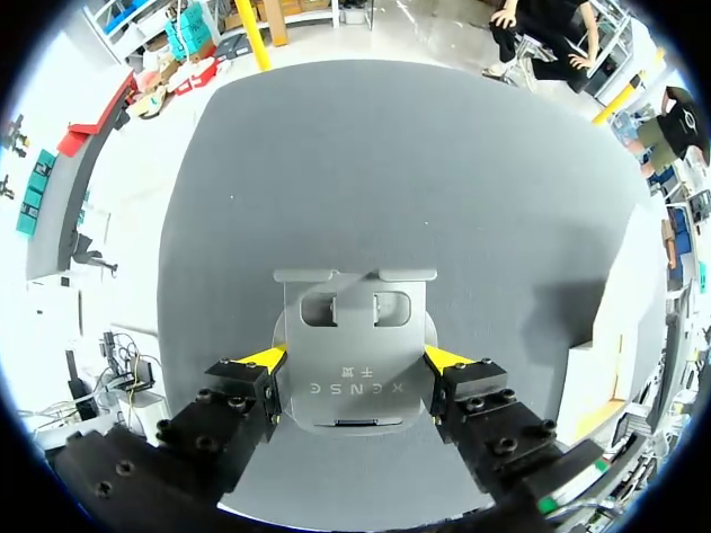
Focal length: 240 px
Input: Looking at this photo, what's the depth of pixel [482, 90]? Tell me briefly.
Output: Its depth is about 265 mm.
Input: What depth would a depth sensor at the camera report for the stand located at [352, 327]? Tell me briefly.
Output: Somewhere near 97 mm.
Input: Check whether the distance from the camera to pixel [398, 314] is below 42 mm.
Output: no
Input: I'd like the distance from the camera to pixel [309, 415]. Tell me briefly.
Output: Roughly 94 mm from the viewpoint.
Input: Pick the farther one: pixel [265, 69] or pixel [516, 225]. Tell me briefly.
Output: That would be pixel [265, 69].
Input: Less than 120 mm between the lens and pixel [206, 349]?
Output: no
